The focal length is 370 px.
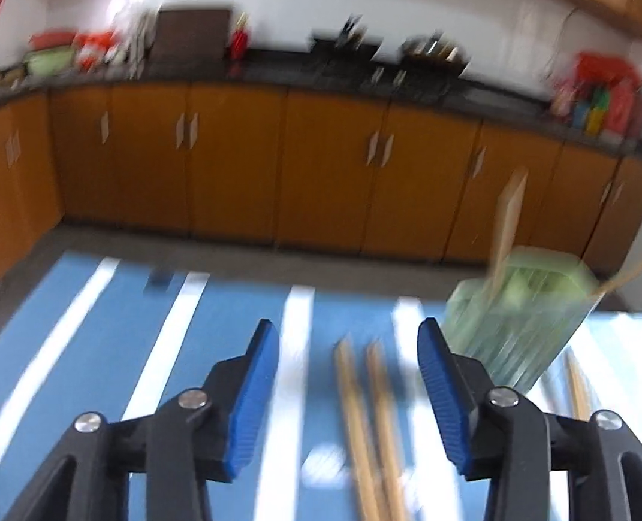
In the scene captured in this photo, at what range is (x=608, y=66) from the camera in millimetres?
1328

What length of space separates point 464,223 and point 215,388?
5.101ft

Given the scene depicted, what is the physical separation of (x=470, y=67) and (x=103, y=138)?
1791 mm

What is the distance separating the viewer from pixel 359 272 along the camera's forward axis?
5.130ft

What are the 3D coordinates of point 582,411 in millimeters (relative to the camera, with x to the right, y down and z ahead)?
(286, 176, 310)

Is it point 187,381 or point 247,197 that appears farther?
point 247,197

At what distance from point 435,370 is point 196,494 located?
0.072 meters

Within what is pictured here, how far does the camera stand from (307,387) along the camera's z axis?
0.336m

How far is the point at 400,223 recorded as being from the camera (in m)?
1.504

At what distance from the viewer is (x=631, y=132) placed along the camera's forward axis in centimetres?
135.6

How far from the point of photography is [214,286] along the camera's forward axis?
0.438 meters

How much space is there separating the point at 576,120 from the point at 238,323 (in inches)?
79.38

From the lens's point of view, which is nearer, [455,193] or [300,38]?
[455,193]

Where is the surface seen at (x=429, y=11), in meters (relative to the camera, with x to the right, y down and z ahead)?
(0.516, -1.228, 1.455)

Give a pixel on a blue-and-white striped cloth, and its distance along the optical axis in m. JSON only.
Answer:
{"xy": [123, 364], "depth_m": 0.320}

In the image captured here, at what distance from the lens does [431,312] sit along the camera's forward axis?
448 millimetres

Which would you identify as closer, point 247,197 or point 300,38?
point 247,197

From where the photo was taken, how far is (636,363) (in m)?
0.373

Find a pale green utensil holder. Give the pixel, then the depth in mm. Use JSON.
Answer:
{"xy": [521, 322], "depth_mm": 254}
